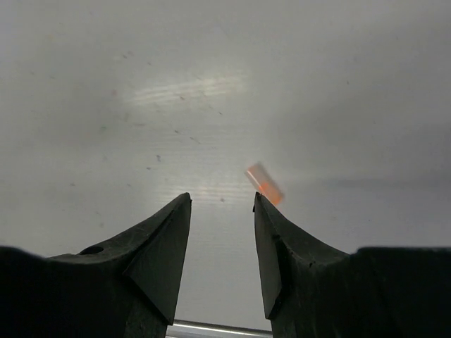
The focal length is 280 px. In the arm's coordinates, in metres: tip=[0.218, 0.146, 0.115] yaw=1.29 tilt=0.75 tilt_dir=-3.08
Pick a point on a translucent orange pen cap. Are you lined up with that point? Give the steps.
Translucent orange pen cap: at (257, 175)
Spot straight below the gripper: (261, 168)
Offset right in the image ≈ -0.004 m
Offset up in the image ≈ -0.007 m
Image right, in the arm's axes = (cos(yaw), sin(yaw)) = (cos(1.29), sin(1.29)) = (0.277, 0.961)
Image up, in the arm's axes = (-sin(yaw), cos(yaw)) = (-0.961, 0.277)
Move = offset right × image right + offset up × image up = -0.004 × (0.277, 0.961) + (-0.007) × (-0.961, 0.277) = (0.006, -0.006) m
Goal = tip + move = (0.218, 0.146) + (0.006, -0.006) = (0.224, 0.140) m
Length of the move = √(0.006² + (-0.006)²) = 0.008 m
Lined up (within 0.02 m)? 0.008 < 0.02, so yes
